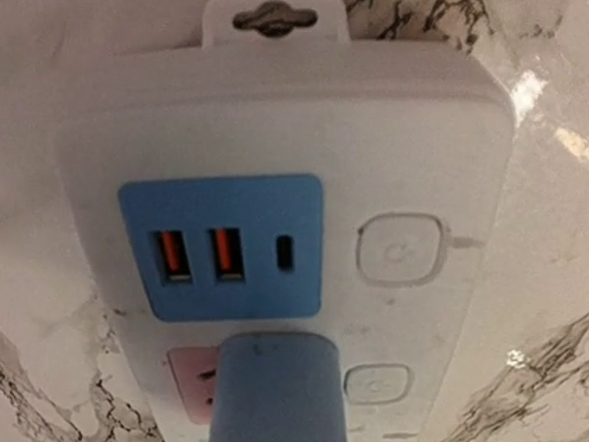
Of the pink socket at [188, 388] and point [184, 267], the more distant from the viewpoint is the pink socket at [188, 388].
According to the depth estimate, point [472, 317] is 14cm from the camera.
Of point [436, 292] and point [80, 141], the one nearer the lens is point [80, 141].
